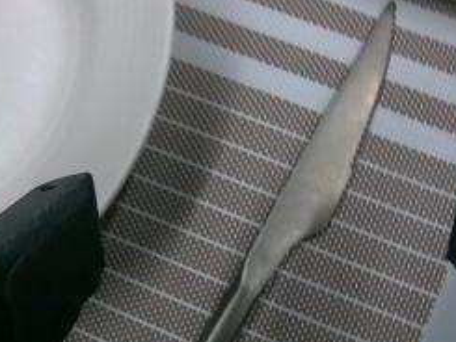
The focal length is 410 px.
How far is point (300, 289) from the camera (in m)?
0.156
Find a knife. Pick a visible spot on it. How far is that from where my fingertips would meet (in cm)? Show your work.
Where the fingertips would meet: pixel (265, 189), depth ≈ 10.8 cm
Knife: pixel (306, 203), depth ≈ 15.8 cm
Forward = object depth − fingertip depth = 15.8 − 10.8 = 5.0 cm
Right of the fingertips ≈ 1.8 cm
Down from the fingertips ≈ 0.3 cm
Total distance = √(forward² + right² + down²) = √(5.0² + 1.8² + 0.3²) = 5.3 cm
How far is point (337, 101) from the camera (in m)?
0.161
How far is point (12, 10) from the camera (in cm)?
16.5
